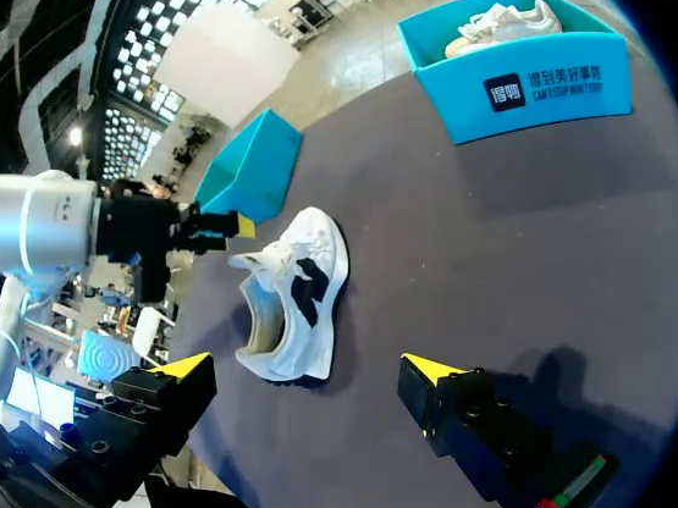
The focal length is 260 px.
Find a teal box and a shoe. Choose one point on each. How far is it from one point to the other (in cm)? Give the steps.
Teal box: pixel (474, 93), depth ≈ 22.5 cm
Shoe: pixel (292, 287), depth ≈ 33.2 cm
Gap in the image plane ≈ 34.5 cm
Depth gap = 33.2 - 22.5 = 10.7 cm
Total distance = √(gap in the image plane² + depth gap²) = √(34.5² + 10.7²) = 36.1 cm
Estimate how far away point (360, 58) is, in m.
2.714
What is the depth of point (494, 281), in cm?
22.7
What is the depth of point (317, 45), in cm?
466.4
